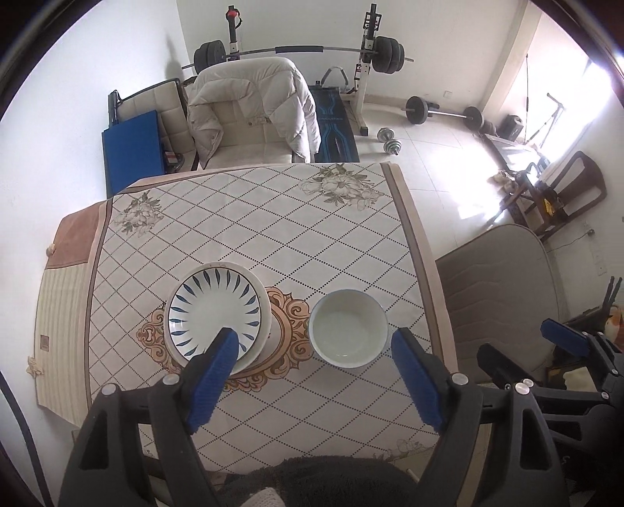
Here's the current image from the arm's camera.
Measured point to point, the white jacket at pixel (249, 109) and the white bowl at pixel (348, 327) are ninety-four centimetres apart.
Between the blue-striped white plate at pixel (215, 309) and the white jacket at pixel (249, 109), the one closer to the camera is the blue-striped white plate.
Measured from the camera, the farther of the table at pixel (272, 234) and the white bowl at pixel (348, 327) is the table.
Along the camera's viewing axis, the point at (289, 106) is seventy-nine centimetres out.
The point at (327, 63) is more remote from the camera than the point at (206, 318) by one hundred five centimetres.
